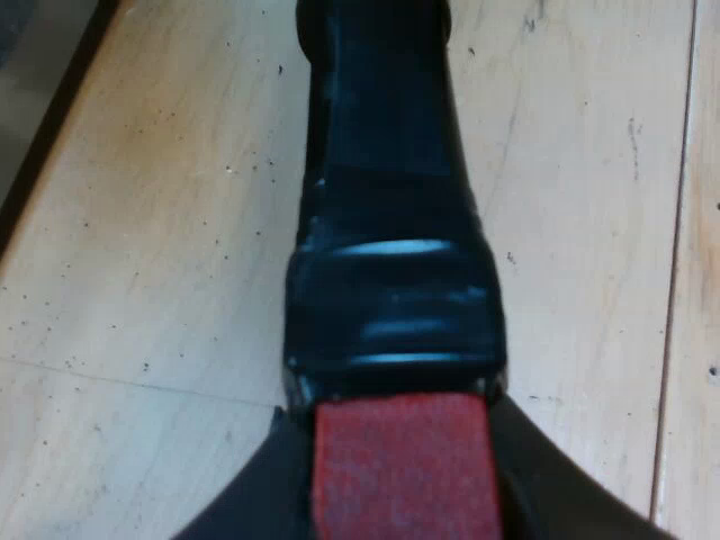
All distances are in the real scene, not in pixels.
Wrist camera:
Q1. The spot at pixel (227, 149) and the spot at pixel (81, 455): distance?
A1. 0.13 meters

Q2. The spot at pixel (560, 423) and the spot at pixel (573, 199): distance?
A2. 0.09 meters

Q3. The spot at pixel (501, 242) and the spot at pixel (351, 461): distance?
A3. 0.20 meters

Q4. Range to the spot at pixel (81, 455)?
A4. 0.23 meters

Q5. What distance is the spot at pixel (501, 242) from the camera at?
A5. 0.27 meters

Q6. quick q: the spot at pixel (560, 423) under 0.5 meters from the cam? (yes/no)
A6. yes

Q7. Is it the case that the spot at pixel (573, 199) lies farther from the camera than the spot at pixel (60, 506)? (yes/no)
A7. yes

